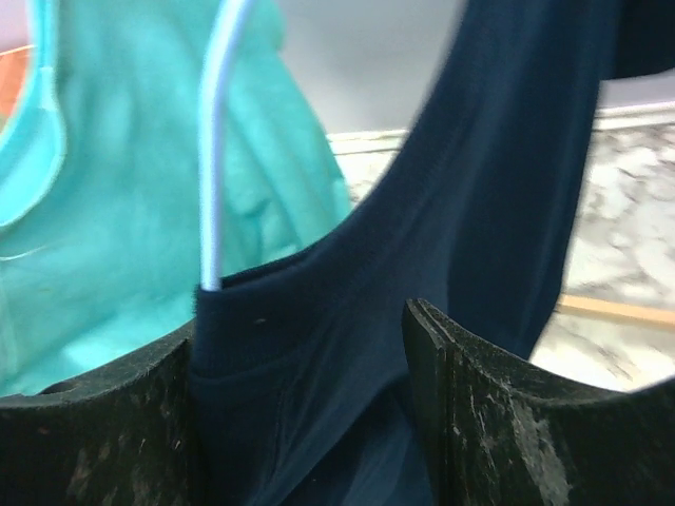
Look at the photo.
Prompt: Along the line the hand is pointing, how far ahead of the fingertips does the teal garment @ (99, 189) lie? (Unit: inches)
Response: 4.7 inches along the approach axis.

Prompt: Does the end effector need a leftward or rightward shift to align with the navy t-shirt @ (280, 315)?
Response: Left!

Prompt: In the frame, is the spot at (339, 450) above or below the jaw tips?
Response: The spot at (339, 450) appears below the jaw tips in the frame.

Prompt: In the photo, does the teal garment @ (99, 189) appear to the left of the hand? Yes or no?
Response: yes

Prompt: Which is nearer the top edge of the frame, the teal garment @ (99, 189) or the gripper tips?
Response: The teal garment @ (99, 189) is closer to the top edge than the gripper tips.

